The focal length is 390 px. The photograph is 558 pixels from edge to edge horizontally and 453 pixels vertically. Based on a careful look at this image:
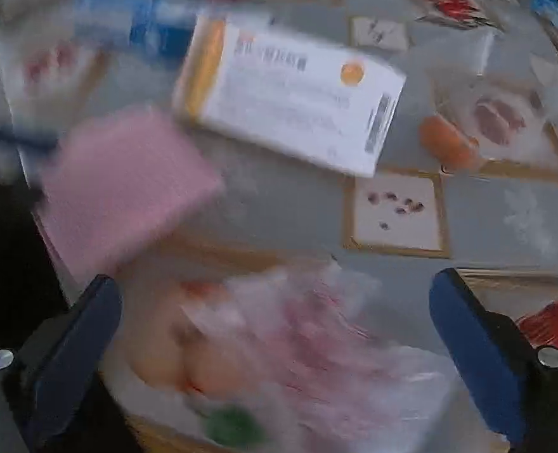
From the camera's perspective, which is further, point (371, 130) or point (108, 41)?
point (108, 41)

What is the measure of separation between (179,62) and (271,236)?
18.0 cm

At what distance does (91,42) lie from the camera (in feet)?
1.068

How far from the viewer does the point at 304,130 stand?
0.237m

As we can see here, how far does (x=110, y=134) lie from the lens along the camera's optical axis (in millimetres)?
232

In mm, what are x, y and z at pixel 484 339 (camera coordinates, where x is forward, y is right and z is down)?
(81, 48, 28)

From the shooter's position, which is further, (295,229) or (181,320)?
(295,229)

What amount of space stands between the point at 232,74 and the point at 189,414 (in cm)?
20.6

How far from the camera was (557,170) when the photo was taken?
265 mm

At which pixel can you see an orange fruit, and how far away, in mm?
(451, 139), 247 mm

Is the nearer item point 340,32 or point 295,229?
point 295,229

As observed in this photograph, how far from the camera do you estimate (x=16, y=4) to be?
1.314 metres

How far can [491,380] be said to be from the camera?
0.248 ft

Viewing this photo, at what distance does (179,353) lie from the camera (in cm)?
19.6

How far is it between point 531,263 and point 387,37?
10.12 inches

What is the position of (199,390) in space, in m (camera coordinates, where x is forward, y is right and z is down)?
(0.186, -0.040, 0.086)

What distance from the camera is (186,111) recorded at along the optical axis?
25.8cm
